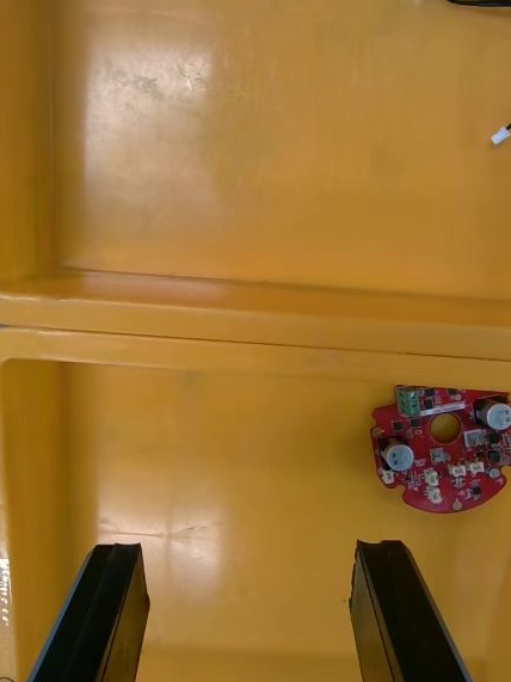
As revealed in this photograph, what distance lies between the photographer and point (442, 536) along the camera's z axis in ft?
1.04

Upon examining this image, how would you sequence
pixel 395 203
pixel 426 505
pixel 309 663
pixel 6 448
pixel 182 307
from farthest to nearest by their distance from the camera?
1. pixel 309 663
2. pixel 426 505
3. pixel 395 203
4. pixel 6 448
5. pixel 182 307

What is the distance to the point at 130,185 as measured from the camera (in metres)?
0.26

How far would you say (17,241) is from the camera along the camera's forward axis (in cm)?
23.6

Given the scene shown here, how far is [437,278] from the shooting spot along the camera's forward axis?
274mm

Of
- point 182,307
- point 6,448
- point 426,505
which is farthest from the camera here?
point 426,505

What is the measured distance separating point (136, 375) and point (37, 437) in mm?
65

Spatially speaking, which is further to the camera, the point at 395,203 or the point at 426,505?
the point at 426,505

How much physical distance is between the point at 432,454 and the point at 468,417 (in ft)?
0.10

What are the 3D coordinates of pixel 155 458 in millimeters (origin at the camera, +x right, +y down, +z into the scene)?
(-63, 74, 299)

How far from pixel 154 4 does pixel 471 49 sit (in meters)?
0.17

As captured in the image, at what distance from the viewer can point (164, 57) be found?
243 mm

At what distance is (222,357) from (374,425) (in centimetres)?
12.7

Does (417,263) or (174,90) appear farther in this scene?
(417,263)

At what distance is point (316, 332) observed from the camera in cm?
21.5

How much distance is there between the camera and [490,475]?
0.29 meters

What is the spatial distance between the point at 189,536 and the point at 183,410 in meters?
0.09

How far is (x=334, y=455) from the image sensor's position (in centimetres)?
30.0

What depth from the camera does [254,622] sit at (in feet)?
1.08

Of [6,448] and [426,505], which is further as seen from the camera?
[426,505]

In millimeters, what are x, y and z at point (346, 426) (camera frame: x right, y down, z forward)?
(57, 54, 295)

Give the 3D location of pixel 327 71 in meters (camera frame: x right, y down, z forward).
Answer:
(0.038, -0.143, 0.246)

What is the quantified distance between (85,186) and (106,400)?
0.414ft
